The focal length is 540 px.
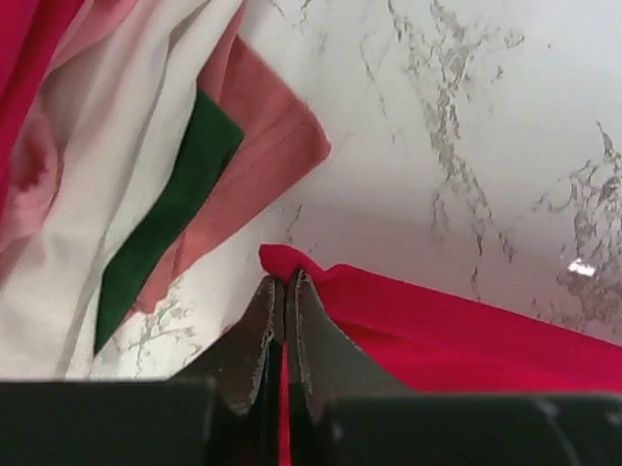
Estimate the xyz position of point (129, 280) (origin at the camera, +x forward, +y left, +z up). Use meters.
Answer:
(0.165, 0.057, -0.015)

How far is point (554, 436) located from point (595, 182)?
0.184 metres

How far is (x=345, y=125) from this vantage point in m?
0.179

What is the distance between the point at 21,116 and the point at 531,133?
0.513ft

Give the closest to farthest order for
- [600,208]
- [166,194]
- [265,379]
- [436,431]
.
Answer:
[436,431] → [265,379] → [166,194] → [600,208]

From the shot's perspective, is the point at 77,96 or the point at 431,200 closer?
the point at 77,96

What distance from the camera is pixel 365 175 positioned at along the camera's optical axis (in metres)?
0.184

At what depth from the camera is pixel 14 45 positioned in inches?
3.74

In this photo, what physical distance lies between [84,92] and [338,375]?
95mm

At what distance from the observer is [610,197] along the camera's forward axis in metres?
0.194

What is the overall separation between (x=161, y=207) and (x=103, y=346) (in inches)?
2.16

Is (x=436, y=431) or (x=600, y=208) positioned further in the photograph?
(x=600, y=208)

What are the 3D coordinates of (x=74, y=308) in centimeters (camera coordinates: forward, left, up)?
(15.4, 6.9, -2.2)

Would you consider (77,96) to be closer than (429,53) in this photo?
Yes

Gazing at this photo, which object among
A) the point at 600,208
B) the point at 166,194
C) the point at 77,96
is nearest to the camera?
the point at 77,96

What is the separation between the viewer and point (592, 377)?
0.186 m

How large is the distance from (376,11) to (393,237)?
0.076 m

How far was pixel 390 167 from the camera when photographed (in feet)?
0.604

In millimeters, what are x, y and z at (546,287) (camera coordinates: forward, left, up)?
(202, -87, -20)

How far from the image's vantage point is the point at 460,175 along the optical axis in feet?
0.614

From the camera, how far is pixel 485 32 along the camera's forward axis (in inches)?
6.87

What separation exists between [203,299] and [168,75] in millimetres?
91

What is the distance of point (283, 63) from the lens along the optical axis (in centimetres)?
17.1
